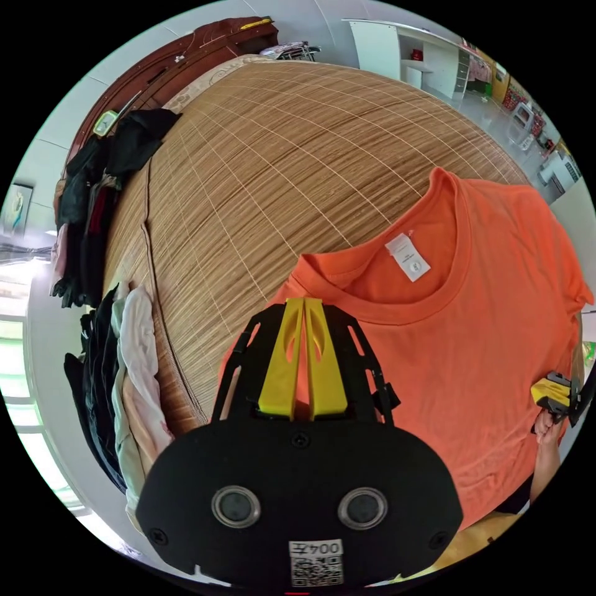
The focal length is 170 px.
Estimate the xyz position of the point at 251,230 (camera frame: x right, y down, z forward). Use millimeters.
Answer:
(-80, -120, 265)

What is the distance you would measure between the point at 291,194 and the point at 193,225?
22.4 cm

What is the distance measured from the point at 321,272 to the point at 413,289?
11.6 cm

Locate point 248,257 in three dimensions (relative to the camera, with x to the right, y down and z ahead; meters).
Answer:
(-0.081, -0.072, 0.262)

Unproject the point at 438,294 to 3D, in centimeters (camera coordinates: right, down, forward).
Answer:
(16.8, -1.1, 17.4)

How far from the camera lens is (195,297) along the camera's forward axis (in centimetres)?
29.4

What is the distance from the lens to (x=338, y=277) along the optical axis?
0.197 meters

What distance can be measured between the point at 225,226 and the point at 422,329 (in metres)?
0.348

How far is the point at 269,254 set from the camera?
0.252 meters

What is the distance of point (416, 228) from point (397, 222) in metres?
0.030

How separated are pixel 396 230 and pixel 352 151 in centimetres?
17.4

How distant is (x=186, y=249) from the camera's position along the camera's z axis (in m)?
0.312

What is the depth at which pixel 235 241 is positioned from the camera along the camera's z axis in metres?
0.272

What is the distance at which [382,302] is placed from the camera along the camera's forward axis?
7.75 inches

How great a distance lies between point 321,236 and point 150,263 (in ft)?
1.457

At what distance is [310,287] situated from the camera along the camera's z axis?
0.662 feet

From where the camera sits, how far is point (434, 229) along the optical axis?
18.3 centimetres

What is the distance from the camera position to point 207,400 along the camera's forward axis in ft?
0.896

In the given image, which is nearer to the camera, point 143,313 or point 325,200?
point 325,200

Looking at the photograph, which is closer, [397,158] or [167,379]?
[397,158]
